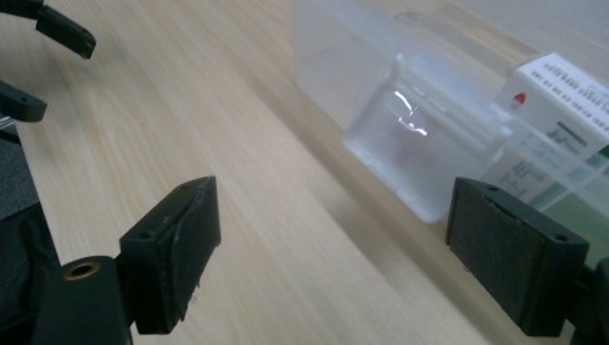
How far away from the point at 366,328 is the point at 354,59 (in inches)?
6.26

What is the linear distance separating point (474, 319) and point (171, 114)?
0.866ft

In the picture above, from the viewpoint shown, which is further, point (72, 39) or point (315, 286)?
point (72, 39)

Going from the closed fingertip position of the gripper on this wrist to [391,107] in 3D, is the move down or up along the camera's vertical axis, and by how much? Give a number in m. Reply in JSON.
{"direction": "up", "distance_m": 0.042}

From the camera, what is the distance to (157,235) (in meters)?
0.065

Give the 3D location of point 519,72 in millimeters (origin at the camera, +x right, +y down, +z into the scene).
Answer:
(103, -48, 147)

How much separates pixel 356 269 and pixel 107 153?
0.678 feet

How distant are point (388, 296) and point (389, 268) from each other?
0.018m

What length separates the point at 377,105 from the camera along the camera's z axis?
16.5 centimetres

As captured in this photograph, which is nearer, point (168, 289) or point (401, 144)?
point (168, 289)

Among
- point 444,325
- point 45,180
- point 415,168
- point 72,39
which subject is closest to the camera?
point 415,168

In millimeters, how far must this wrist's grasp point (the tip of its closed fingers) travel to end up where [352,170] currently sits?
125

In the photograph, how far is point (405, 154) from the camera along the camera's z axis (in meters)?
0.160

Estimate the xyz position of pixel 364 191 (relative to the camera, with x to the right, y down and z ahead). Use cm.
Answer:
(4.4, 1.3, 22.5)

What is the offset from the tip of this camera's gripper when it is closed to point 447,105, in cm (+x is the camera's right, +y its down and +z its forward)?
(5.6, -3.9, 2.7)

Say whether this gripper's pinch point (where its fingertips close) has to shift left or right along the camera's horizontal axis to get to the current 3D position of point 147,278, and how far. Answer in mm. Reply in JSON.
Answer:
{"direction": "left", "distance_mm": 42}

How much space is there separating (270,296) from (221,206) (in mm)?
71

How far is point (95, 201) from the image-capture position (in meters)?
0.220

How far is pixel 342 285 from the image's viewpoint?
0.192m

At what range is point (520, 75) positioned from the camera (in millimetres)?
147

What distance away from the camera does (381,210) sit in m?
0.218

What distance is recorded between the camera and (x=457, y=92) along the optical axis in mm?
136

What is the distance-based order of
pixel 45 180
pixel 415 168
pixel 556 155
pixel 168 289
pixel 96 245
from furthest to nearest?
pixel 45 180
pixel 96 245
pixel 415 168
pixel 556 155
pixel 168 289

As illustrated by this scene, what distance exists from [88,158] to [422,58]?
0.802ft

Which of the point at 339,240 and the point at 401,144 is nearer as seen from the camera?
the point at 401,144

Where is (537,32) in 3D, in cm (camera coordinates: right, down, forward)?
(24.0, -14.4, 31.6)

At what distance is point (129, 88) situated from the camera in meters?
0.276
